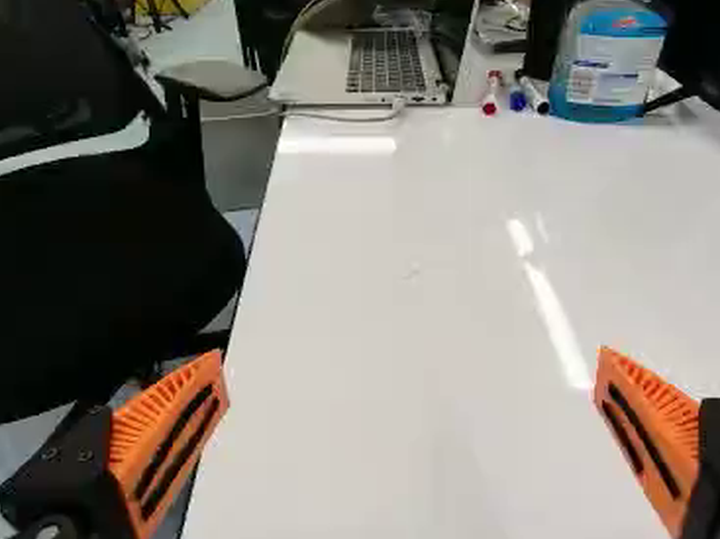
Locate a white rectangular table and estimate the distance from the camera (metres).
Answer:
[432, 359], 0.277 metres

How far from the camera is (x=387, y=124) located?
0.53m

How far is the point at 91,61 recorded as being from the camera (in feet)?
2.55

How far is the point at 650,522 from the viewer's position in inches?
7.88

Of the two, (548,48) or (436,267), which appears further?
(548,48)

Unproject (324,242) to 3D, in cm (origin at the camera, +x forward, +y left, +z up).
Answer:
(36.8, 2.7, 2.1)

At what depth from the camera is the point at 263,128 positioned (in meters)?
1.62

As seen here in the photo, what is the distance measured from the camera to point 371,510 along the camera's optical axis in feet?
0.70

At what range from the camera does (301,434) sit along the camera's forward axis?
24.2 centimetres

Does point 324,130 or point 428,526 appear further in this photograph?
point 324,130

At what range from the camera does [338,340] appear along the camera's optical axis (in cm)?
29.1

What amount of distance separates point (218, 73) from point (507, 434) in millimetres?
761

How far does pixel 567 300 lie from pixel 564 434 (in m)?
0.10

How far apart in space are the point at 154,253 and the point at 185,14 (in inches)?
161.24

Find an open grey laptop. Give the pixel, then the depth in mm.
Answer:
(393,55), 677 mm

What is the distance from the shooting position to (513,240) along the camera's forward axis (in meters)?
0.36

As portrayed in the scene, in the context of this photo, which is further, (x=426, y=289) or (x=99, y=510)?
(x=426, y=289)

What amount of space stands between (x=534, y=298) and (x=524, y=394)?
81mm

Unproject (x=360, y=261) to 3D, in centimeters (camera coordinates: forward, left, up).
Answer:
(34.9, 0.0, 0.6)
